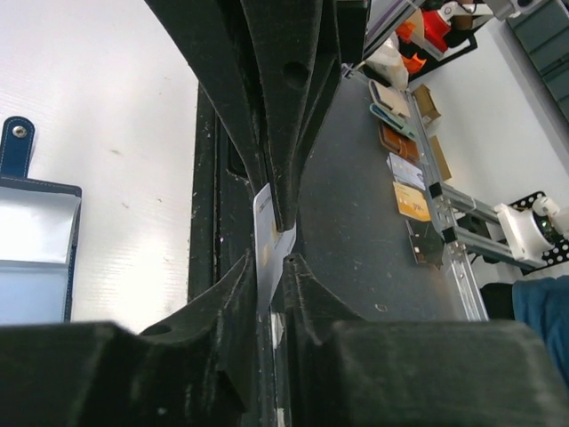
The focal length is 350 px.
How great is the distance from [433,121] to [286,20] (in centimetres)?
296.1

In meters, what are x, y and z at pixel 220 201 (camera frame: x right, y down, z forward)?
(-0.080, -0.020, 0.419)

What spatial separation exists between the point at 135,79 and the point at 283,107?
375 mm

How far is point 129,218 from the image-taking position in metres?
0.34

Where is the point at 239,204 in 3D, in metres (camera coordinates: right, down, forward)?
(-0.059, -0.017, 0.436)

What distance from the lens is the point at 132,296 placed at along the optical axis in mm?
313

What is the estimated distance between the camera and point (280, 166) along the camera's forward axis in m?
0.14

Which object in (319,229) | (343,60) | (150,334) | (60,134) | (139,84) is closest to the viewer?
(150,334)

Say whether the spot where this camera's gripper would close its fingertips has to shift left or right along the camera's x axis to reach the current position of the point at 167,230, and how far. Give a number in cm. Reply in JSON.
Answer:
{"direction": "left", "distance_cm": 11.8}

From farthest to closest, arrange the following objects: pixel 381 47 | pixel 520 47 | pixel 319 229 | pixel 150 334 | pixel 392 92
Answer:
pixel 520 47 > pixel 392 92 > pixel 381 47 > pixel 319 229 > pixel 150 334

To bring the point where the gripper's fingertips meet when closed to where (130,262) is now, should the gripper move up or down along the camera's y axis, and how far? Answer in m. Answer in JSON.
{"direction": "down", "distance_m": 0.023}

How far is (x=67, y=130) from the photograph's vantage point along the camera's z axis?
340 mm

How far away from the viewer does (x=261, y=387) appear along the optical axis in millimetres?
351

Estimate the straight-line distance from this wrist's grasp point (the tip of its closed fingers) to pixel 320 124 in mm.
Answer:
68

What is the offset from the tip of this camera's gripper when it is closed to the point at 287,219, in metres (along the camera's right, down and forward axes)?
(0.007, -0.018, 0.007)

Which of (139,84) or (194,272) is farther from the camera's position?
(139,84)

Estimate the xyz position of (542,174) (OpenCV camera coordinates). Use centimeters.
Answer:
(151.4, -25.4, 203.6)

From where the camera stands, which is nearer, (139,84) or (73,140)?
(73,140)

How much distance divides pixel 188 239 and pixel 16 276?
0.15 metres

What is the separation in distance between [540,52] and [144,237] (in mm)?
2749

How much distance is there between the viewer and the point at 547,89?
214.8 cm

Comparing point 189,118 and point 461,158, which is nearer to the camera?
point 189,118

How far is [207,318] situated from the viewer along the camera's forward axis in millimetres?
79

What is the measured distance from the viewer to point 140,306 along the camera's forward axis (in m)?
0.31

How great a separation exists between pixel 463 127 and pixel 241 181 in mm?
2523

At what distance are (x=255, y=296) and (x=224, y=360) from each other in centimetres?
6.0

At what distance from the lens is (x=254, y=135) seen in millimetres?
128
